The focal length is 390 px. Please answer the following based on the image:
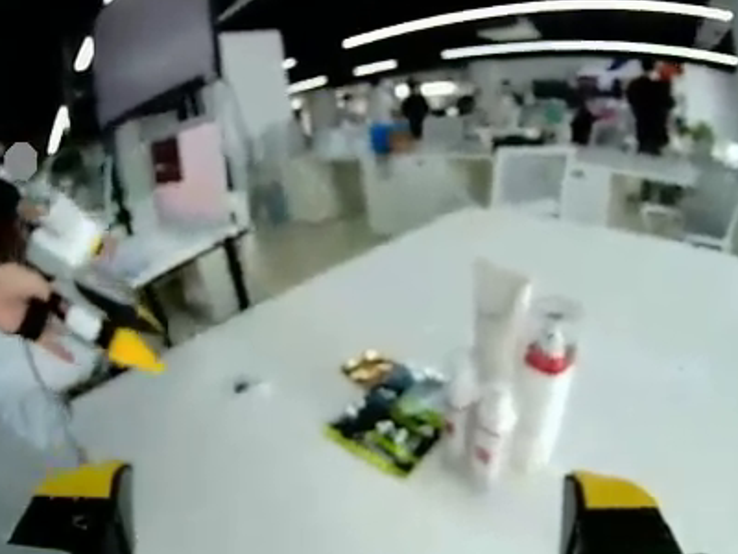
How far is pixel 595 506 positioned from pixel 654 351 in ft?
1.69

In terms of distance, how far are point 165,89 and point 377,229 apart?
8.897ft

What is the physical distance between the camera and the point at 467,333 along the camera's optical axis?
0.57 meters

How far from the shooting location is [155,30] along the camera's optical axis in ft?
1.91

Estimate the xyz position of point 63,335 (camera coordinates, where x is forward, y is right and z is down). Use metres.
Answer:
(0.318, -0.320, 0.058)

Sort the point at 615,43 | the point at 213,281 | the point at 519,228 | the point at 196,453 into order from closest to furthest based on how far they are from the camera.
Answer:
the point at 196,453 → the point at 519,228 → the point at 213,281 → the point at 615,43

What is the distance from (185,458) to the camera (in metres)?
0.38

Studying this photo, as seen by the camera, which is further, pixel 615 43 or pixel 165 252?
pixel 615 43

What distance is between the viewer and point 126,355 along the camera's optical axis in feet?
1.01

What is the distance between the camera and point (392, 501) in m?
0.31

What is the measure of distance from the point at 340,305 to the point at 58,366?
22.50 inches

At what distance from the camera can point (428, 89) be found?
495.7cm

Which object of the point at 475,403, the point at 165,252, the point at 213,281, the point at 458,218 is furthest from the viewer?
the point at 213,281

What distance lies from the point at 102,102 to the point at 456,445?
110.0 cm

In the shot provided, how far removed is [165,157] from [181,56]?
33.7cm

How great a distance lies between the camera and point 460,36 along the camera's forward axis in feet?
14.84

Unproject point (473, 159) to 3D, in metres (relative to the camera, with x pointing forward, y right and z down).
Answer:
(2.561, 0.725, -0.807)

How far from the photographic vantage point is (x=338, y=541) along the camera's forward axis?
0.28m

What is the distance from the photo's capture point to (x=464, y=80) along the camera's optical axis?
4.80m

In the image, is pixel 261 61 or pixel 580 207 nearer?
pixel 580 207

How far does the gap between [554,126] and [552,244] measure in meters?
4.45

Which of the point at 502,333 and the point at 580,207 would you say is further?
the point at 580,207

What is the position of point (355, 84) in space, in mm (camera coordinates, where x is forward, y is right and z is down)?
(5214, -158, -2805)
